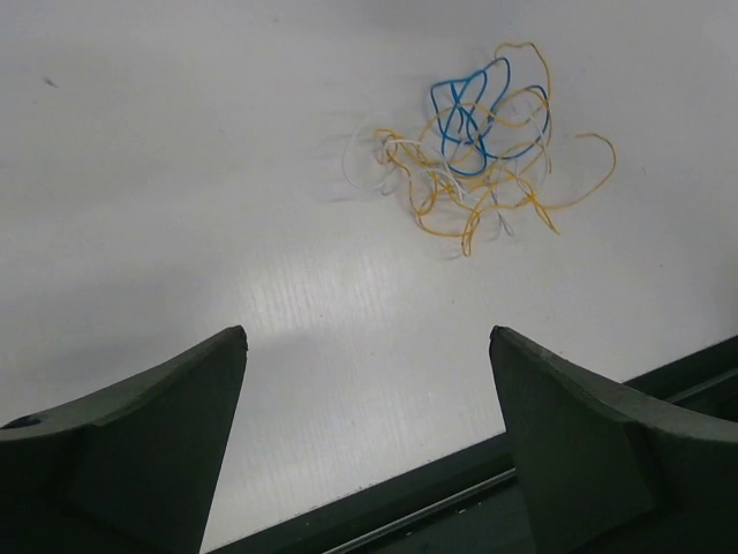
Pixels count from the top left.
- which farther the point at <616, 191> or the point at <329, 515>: point at <616, 191>
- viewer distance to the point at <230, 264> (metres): 0.266
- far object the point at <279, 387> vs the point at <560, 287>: point at <560, 287>
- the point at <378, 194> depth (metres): 0.302
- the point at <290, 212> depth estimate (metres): 0.280
